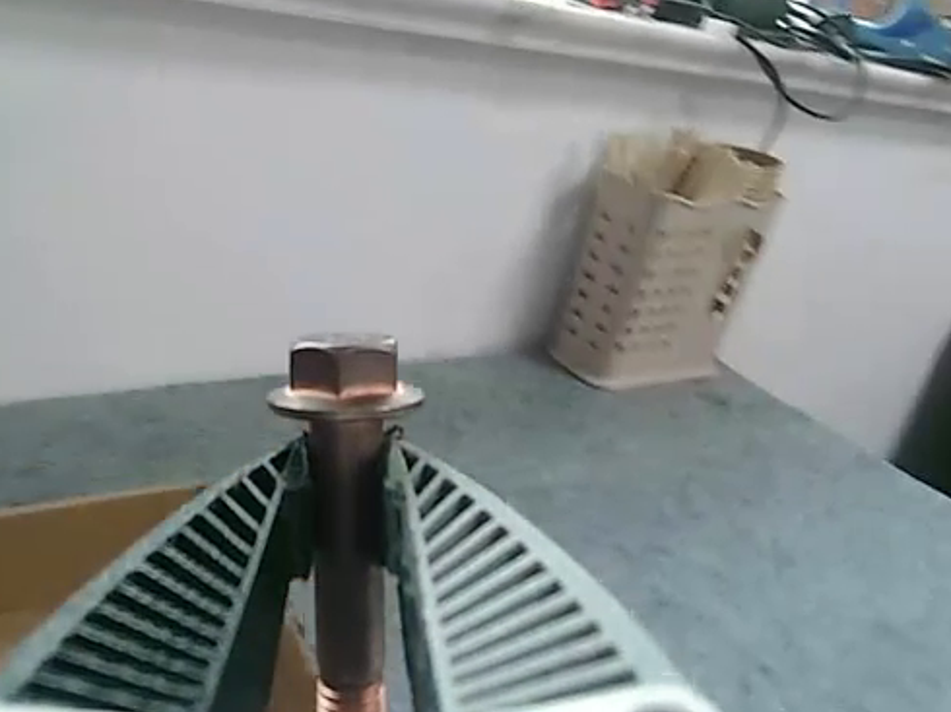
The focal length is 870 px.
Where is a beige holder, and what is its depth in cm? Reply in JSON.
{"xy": [676, 231], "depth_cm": 64.1}
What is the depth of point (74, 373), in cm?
53.1
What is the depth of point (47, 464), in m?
0.468
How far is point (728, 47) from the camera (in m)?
0.672
